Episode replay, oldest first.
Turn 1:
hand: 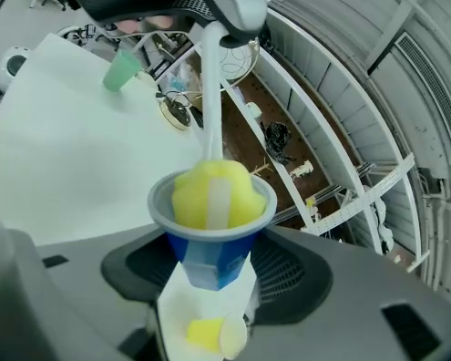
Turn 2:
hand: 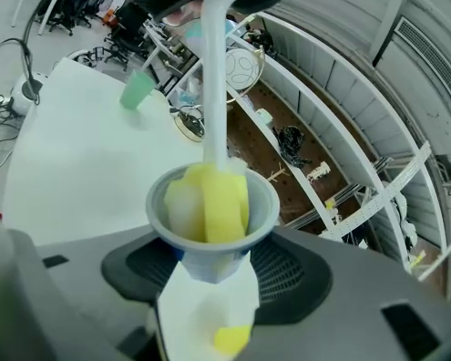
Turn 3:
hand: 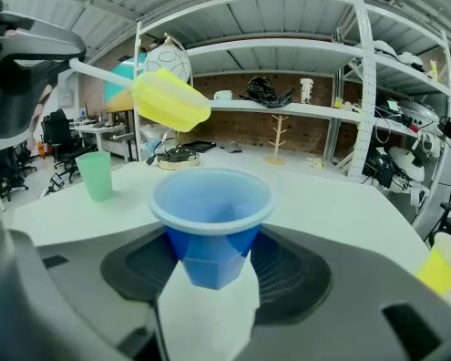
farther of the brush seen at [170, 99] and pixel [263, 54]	Pixel [263, 54].
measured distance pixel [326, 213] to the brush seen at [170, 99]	13.5 inches.
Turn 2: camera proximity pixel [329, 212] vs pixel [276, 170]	Pixel [329, 212].
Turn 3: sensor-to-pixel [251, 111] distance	57.7 inches.
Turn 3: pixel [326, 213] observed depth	10.1 inches.
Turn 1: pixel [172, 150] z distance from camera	15.6 inches.
